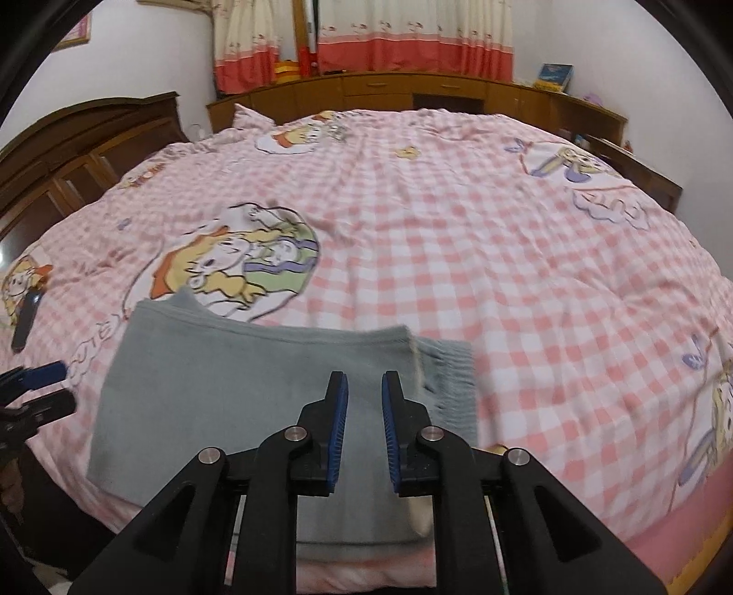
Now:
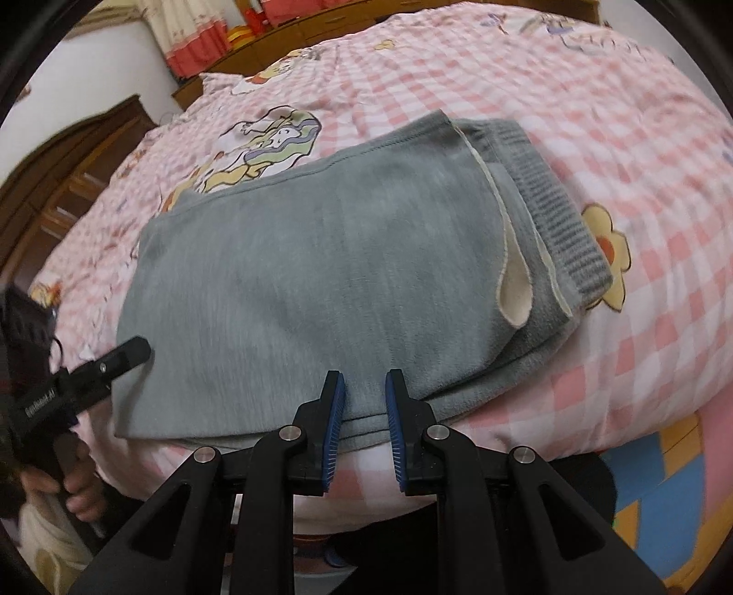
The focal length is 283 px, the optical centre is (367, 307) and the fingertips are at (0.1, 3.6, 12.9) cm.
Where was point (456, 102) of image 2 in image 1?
[442, 282]
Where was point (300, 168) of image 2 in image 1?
[283, 328]
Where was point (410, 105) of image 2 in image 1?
[401, 268]
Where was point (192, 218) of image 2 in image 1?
[185, 332]
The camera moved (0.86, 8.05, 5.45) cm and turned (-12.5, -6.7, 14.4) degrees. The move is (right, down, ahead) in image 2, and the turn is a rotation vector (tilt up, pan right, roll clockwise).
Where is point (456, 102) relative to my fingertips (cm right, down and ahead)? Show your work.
In image 1: (442, 282)
Lens distortion: too large to triangulate
Depth ≈ 19.5 cm
Right of the camera ≈ 8.1 cm
Down from the camera ≈ -18.5 cm
From the fingertips = (right, down, depth) − fingertips = (8.1, -18.5, 19.5) − (0.1, 3.6, 12.9) = (8.0, -22.1, 6.6) cm
Between the fingers? no
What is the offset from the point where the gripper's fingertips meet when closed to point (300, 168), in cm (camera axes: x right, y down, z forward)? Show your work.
In image 1: (283, 328)
Lens distortion: too large to triangulate
Depth ≈ 16.9 cm
Right of the camera ≈ -4.5 cm
Down from the camera ≈ -9.3 cm
From the fingertips = (right, down, depth) − fingertips = (-4.5, -9.3, 16.9) − (0.1, 3.6, 12.9) = (-4.6, -12.9, 4.0) cm
Between the fingers? no
